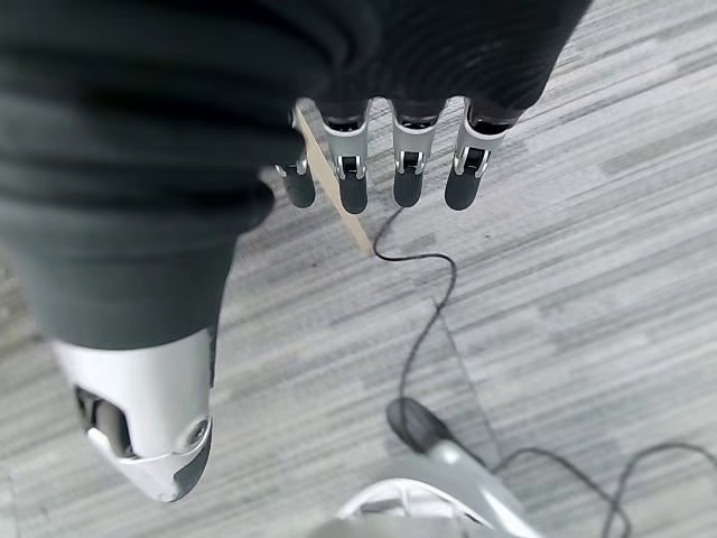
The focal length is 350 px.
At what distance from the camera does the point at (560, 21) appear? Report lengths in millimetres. The camera is 66mm from the point at (560, 21).
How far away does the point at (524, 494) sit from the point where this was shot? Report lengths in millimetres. That's 562mm.
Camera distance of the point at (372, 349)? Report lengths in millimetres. Around 649mm.
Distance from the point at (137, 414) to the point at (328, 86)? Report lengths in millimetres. Roughly 87mm in a straight line.
